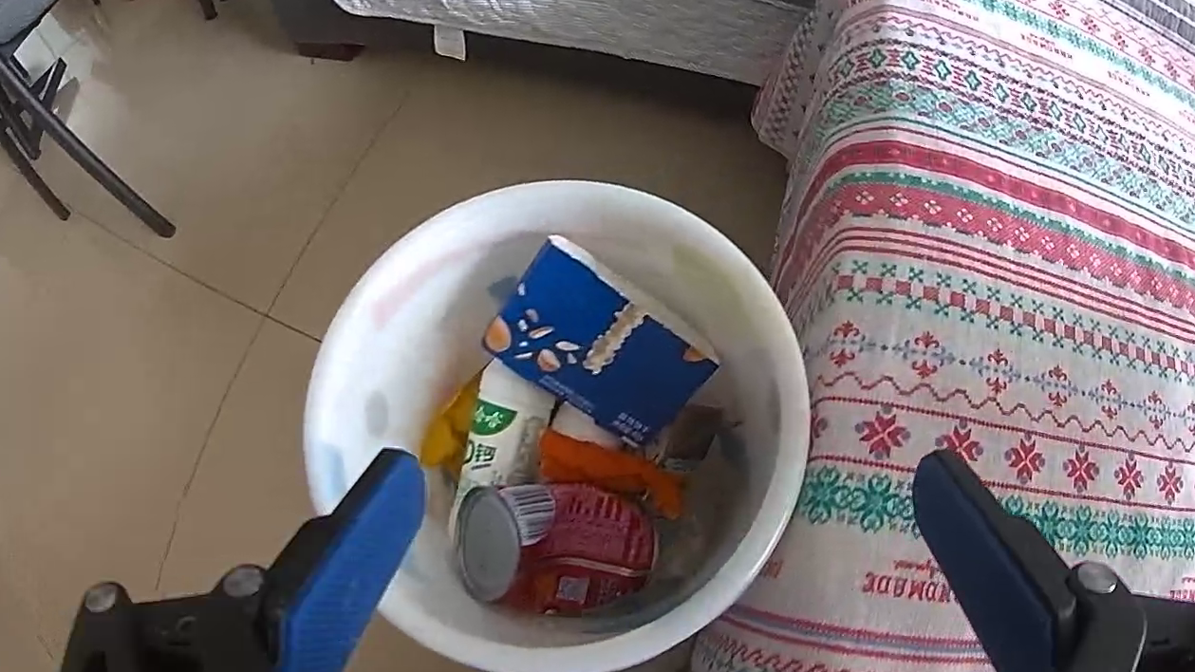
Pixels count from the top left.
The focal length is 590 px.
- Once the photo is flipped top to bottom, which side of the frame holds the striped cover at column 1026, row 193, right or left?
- Right
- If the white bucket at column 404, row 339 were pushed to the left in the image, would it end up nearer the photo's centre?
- No
